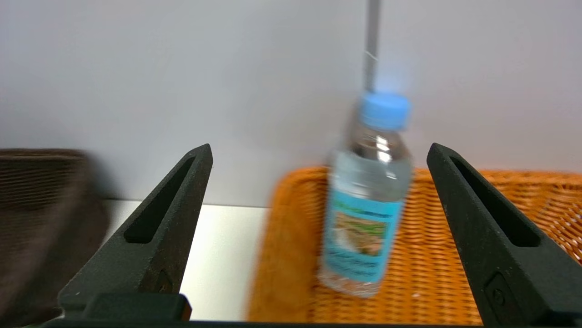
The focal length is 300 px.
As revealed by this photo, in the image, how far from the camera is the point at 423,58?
21.4 cm

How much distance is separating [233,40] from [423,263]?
0.912 feet

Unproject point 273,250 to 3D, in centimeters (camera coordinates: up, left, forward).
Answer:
(-7.2, 1.7, 25.3)

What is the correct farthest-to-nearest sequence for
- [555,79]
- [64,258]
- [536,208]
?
[64,258], [536,208], [555,79]

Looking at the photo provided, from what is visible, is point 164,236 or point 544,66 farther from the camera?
point 544,66

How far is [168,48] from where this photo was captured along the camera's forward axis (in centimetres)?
23.8

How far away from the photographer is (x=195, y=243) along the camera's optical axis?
36.7cm

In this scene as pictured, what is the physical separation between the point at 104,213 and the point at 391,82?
1.182 feet

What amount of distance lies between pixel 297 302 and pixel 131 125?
24.5cm

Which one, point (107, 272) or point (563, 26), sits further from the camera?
point (563, 26)

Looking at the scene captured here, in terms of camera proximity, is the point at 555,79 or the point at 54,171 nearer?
the point at 555,79

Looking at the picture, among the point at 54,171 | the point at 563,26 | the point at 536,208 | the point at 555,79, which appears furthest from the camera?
the point at 54,171

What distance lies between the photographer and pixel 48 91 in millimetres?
291

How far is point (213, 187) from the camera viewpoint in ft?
1.227

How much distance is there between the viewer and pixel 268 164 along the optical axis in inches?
12.67

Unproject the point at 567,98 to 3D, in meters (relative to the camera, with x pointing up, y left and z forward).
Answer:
(0.051, -0.206, 0.220)

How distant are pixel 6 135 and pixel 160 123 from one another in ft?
0.722

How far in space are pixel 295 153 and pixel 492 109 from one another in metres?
0.175

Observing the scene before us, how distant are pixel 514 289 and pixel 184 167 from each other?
100 millimetres

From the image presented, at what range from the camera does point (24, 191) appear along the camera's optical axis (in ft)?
1.318

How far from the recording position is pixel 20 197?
1.351ft

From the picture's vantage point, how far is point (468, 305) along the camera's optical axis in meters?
0.273

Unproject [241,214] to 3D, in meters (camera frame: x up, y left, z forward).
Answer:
(-0.064, 0.068, 0.386)
